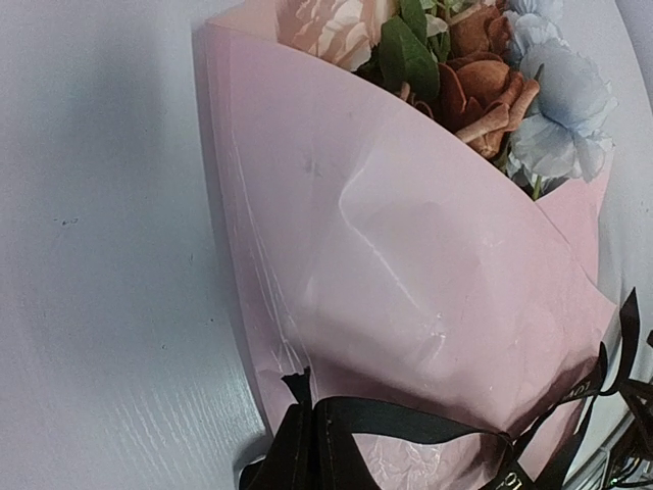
**How far are the point at x=526, y=409 and the point at x=65, y=259 from each other? In inches, please. Number only.**
10.0

**Estimate the distance between the camera and the point at x=466, y=378. In inches, please. Number only.**
5.1

**Please verify whether the lens is less than 2.8 inches from the point at x=526, y=409. Write 1 for yes and 0 for no.**
0

